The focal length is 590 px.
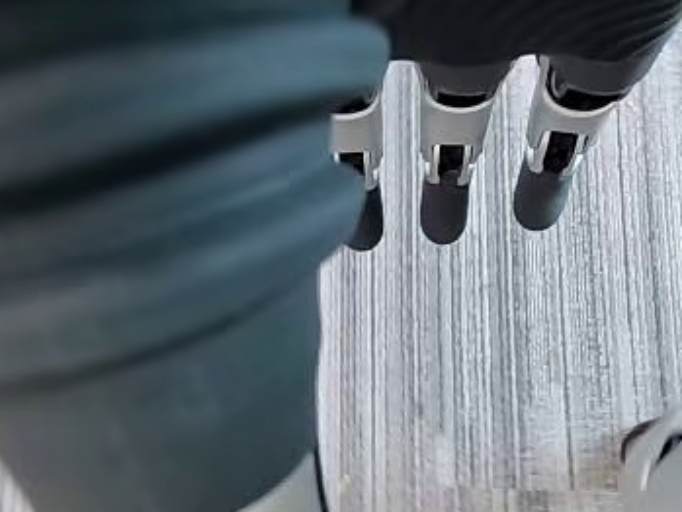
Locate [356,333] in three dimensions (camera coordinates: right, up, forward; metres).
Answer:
(0.017, -0.079, 0.599)

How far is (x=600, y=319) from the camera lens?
0.50 metres

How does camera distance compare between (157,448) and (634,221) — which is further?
(634,221)

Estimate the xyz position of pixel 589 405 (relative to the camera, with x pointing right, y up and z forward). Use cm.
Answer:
(21.6, -13.0, 49.1)

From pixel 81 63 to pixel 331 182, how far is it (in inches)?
1.09

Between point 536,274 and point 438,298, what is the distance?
95 millimetres

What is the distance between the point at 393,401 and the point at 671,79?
0.39 m

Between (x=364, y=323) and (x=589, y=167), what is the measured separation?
0.857 feet

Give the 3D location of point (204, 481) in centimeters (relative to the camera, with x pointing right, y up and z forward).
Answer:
(-1.4, -2.4, 6.2)

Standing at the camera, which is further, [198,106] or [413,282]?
[413,282]

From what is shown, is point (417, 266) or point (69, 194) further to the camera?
point (417, 266)

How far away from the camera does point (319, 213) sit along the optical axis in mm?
66

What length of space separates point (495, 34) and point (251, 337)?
0.06 meters

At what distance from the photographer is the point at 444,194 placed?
0.611 feet

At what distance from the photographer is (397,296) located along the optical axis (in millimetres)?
583

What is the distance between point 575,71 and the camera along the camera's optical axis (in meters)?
0.12

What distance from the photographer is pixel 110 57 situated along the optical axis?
0.160ft

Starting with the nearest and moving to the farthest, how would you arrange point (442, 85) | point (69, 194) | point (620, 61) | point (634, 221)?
point (69, 194), point (620, 61), point (442, 85), point (634, 221)

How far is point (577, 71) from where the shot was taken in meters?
0.12

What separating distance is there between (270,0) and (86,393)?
0.130 feet

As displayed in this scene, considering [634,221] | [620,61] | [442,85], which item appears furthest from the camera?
[634,221]

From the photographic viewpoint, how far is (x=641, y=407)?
1.552ft

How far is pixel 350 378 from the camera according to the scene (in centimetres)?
59.4
